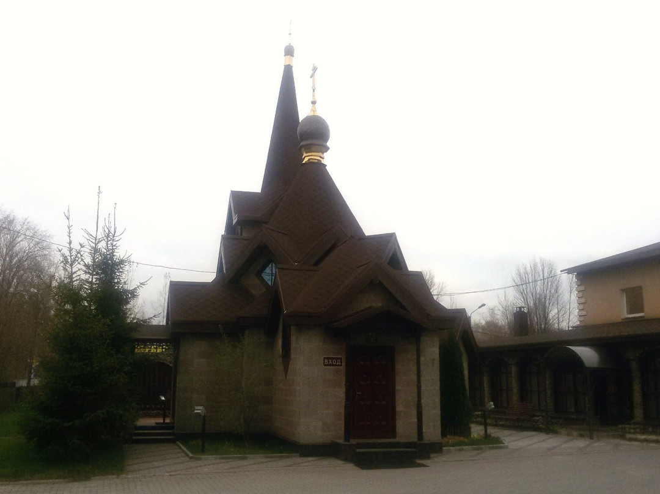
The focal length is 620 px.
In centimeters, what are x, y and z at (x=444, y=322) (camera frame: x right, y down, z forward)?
(281, 185, 1515)

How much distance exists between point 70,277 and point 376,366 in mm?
7232

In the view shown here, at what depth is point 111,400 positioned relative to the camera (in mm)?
12742

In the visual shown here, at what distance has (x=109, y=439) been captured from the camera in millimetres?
12461

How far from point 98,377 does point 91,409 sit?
65 cm

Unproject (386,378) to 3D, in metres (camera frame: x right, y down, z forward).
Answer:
(1.31, 3.05, 14.32)

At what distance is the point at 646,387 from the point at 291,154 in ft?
45.2

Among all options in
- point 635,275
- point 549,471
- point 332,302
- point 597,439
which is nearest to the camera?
point 549,471

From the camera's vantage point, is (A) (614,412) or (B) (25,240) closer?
(A) (614,412)

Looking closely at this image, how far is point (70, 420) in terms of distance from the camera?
1217 cm

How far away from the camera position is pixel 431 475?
11.2m

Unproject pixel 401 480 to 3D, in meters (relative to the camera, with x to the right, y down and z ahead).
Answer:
(1.24, 4.01, 10.65)

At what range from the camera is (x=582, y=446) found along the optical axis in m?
15.4

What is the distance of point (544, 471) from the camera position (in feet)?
37.4

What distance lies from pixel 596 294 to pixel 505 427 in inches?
234

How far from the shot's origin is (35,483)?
1030 centimetres

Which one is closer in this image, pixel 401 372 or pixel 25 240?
pixel 401 372

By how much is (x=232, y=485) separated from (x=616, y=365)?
13556 mm

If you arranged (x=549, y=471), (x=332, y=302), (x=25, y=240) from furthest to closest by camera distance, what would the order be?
(x=25, y=240) → (x=332, y=302) → (x=549, y=471)

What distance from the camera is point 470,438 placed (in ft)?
54.2

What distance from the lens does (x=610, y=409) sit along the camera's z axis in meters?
19.1

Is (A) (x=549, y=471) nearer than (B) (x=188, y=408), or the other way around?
(A) (x=549, y=471)

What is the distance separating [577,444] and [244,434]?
8525 millimetres
